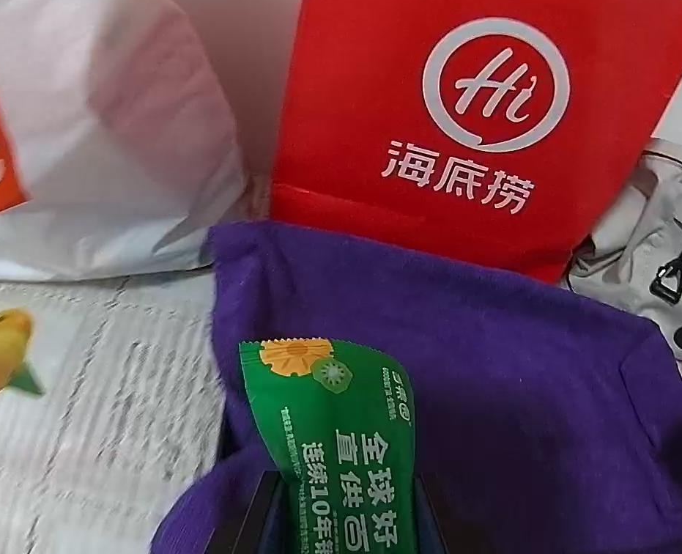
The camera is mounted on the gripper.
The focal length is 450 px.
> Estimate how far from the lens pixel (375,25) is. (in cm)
21.4
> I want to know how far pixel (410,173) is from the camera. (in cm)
27.4
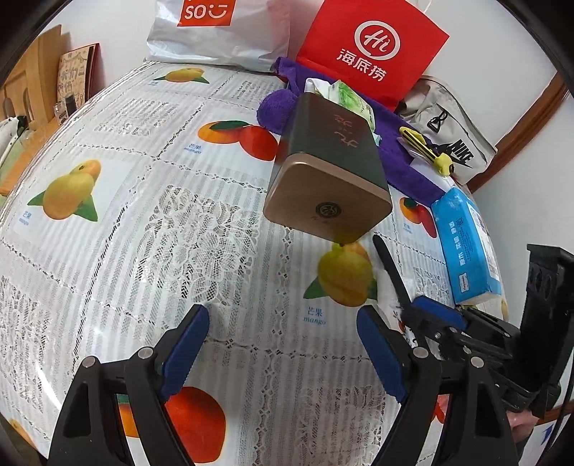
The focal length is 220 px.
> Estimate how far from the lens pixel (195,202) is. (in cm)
15.0
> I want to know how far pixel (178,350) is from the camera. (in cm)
7.4
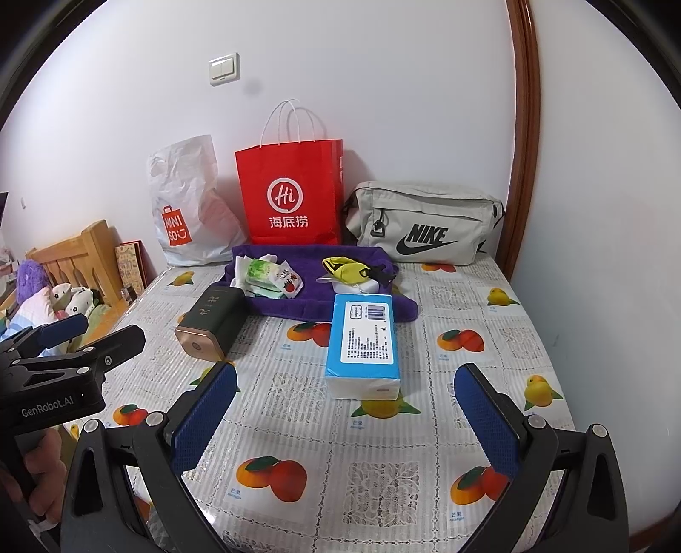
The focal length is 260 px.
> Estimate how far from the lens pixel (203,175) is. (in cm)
48.4
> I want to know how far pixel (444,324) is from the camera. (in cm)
43.4
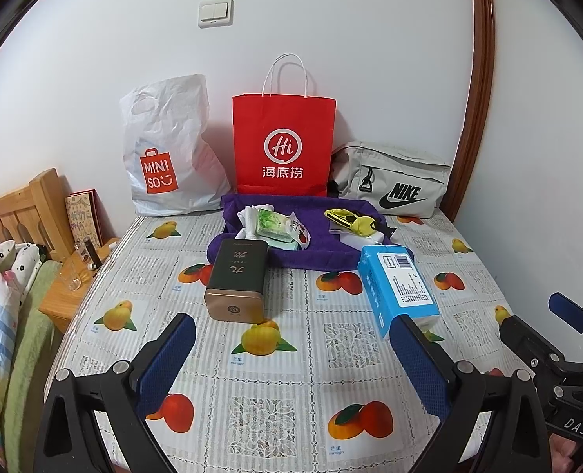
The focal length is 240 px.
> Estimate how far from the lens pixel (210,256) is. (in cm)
41.3
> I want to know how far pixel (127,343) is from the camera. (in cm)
27.2
